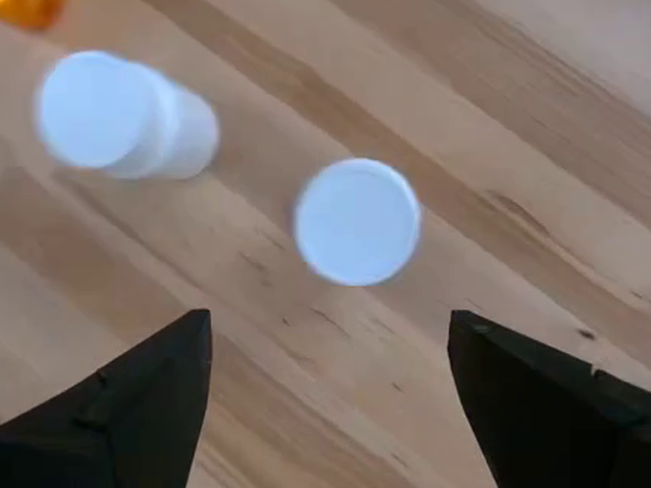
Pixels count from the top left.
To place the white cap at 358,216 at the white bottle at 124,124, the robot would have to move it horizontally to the left in the image.
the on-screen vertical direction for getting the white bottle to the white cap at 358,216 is down
